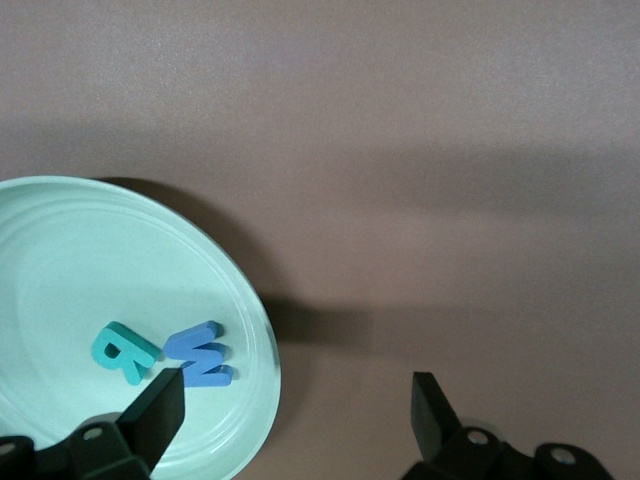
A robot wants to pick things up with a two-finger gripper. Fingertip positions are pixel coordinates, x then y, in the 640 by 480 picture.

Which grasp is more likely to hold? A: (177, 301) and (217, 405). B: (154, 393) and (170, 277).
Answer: A

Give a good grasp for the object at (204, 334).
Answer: [[196, 411], [206, 283]]

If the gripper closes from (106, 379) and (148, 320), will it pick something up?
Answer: Yes

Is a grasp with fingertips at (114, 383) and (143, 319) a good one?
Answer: Yes

